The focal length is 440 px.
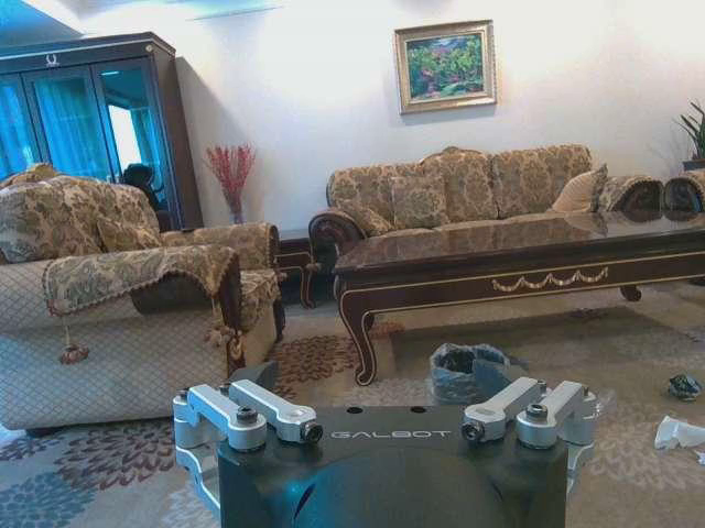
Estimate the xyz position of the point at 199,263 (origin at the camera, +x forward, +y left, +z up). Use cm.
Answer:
(141.2, 50.0, 1.9)

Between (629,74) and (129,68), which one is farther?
(629,74)

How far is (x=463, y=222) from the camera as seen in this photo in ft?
10.945

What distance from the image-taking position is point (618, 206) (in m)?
2.794

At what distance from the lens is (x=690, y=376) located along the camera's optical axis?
144.7 cm

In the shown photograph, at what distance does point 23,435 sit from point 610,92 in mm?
4435

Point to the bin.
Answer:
[469,372]

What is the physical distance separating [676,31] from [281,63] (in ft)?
10.499

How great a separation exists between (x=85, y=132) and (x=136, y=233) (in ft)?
6.488

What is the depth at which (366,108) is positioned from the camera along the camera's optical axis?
3627 mm

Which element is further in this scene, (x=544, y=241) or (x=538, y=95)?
(x=538, y=95)

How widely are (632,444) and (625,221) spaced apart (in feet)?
3.925

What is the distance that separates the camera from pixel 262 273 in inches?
84.49

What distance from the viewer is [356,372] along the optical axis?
1.847 m

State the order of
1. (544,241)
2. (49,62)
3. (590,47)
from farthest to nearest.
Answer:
(590,47), (49,62), (544,241)

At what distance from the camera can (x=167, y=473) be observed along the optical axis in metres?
1.360

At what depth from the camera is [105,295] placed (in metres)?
1.385

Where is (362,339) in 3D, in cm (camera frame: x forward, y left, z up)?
(178.2, -3.8, -28.7)
